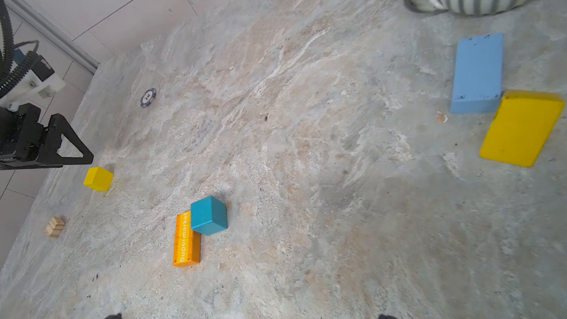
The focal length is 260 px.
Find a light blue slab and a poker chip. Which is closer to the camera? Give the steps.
Light blue slab: pixel (477, 73), depth ≈ 20.4 cm
Poker chip: pixel (147, 97), depth ≈ 50.4 cm
Compare the depths: 20.4 < 50.4
Closer: light blue slab
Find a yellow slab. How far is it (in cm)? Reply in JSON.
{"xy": [521, 127], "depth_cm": 17.3}
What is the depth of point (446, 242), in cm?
18.6
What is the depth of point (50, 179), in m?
0.600
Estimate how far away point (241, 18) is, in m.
0.440
